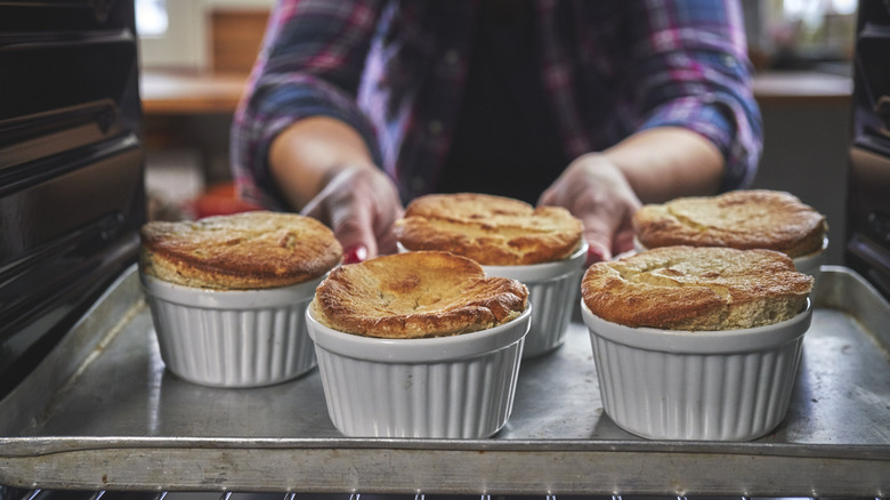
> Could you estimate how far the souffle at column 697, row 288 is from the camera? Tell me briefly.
It's roughly 21.5 inches from the lens.
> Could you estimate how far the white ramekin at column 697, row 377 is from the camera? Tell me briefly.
It's roughly 21.5 inches from the lens.
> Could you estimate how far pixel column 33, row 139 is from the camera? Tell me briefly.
It's roughly 22.3 inches from the lens.
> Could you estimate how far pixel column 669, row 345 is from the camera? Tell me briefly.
It's roughly 21.3 inches from the lens.
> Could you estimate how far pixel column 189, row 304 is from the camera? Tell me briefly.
It's roughly 23.5 inches from the lens.
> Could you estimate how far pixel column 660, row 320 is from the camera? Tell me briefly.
It's roughly 21.3 inches from the lens.
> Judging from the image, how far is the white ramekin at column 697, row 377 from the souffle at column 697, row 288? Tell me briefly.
Just about 1.4 inches.
